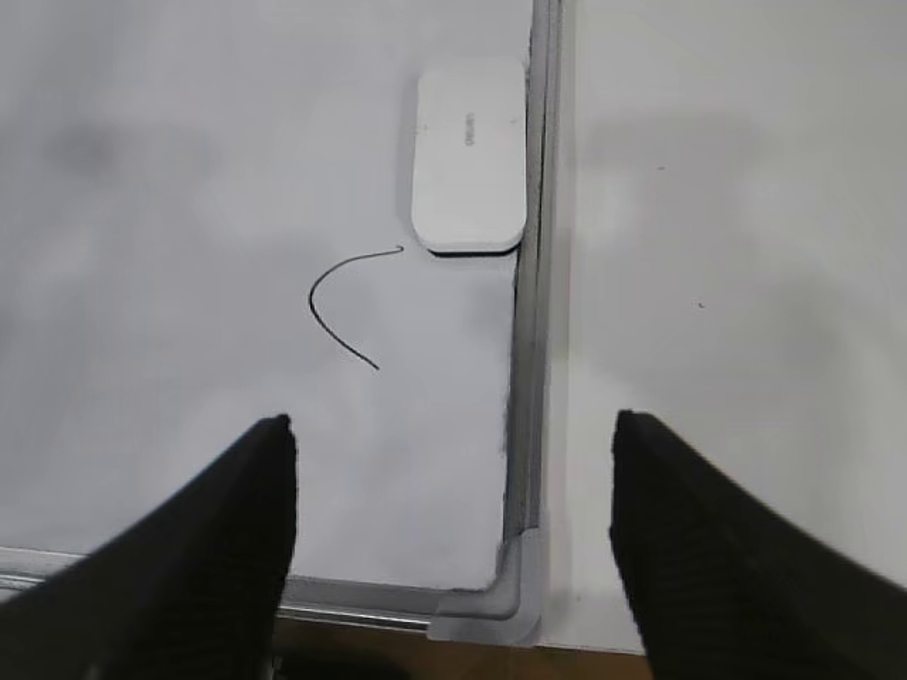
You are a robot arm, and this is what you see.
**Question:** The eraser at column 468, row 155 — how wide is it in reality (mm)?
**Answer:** 62 millimeters

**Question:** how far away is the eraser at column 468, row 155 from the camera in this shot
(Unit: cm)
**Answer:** 39.0 centimeters

